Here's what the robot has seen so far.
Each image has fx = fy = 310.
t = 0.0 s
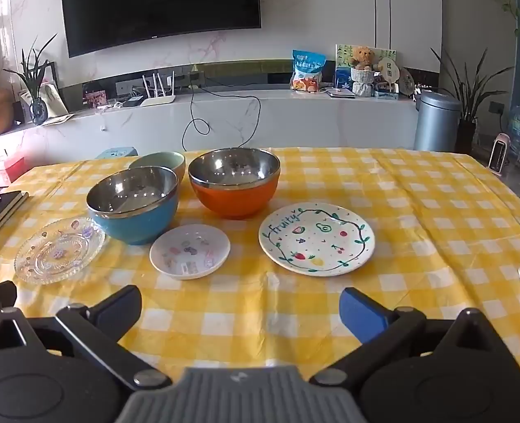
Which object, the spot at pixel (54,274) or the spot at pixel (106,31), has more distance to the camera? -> the spot at pixel (106,31)
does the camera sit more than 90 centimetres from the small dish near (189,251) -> no
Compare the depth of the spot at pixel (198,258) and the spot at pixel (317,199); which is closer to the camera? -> the spot at pixel (198,258)
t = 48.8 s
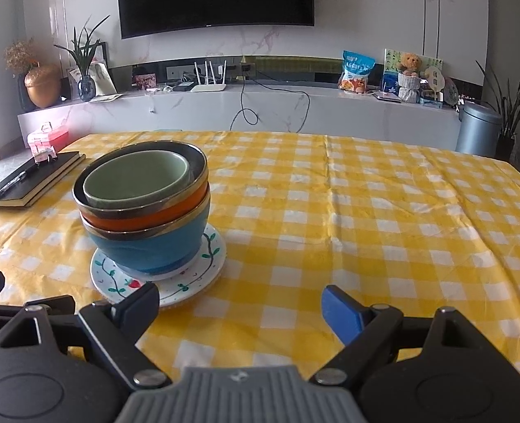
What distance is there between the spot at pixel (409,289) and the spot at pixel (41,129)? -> approx. 222.5 centimetres
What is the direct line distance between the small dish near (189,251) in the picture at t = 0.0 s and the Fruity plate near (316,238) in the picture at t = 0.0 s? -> approx. 15.3 centimetres
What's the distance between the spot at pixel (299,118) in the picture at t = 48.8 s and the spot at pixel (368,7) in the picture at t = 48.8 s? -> approx. 80.7 centimetres
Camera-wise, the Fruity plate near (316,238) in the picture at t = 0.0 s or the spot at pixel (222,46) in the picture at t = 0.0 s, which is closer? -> the Fruity plate near (316,238) in the picture at t = 0.0 s
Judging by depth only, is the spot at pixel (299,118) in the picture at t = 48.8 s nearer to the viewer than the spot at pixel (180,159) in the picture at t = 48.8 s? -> no
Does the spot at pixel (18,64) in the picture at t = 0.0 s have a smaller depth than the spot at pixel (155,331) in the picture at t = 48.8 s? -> no
